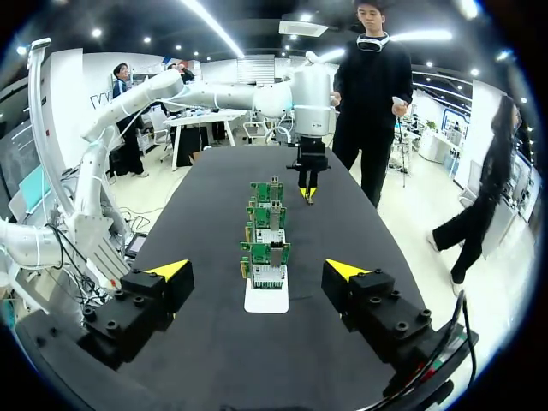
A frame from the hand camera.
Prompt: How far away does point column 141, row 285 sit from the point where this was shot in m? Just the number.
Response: 0.060

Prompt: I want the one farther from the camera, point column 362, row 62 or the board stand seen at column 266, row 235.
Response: point column 362, row 62

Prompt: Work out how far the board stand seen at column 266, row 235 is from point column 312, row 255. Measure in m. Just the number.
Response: 0.138

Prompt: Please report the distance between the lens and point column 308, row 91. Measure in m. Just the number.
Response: 0.373

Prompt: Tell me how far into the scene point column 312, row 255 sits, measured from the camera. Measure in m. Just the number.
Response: 0.379

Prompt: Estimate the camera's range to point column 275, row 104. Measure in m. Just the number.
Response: 0.414

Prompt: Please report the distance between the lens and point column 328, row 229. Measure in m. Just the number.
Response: 0.442

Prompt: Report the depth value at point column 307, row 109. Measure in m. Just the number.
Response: 0.397

